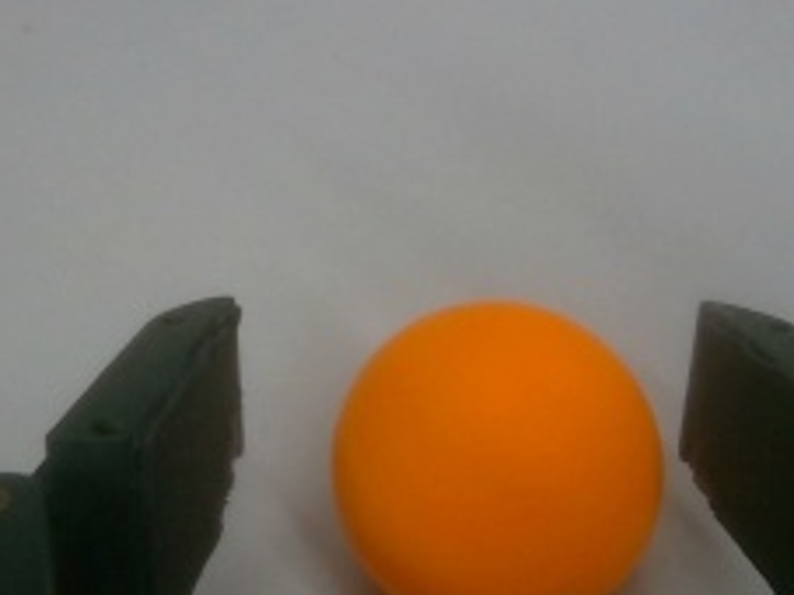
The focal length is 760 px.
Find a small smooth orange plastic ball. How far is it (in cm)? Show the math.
Position in the image: (494, 442)
Endpoints: (379, 351), (614, 586)
Size in the image = √((614 − 379)² + (586 − 351)²) = 332 px
Real size ≈ 3.7 cm
Distance from the camera = focal length × real size ÷ size in the image = 760 × 3.7 ÷ 332 = 8.5 cm
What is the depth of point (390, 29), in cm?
17.5
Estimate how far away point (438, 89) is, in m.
0.16
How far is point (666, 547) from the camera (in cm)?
11.1
